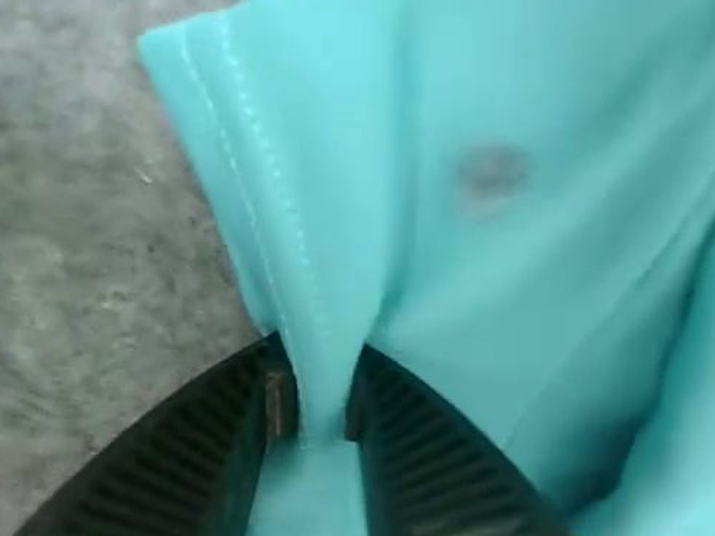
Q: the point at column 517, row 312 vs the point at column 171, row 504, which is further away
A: The point at column 517, row 312
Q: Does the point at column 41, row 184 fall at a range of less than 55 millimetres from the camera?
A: No
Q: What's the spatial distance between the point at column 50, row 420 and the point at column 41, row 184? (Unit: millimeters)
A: 48 millimetres
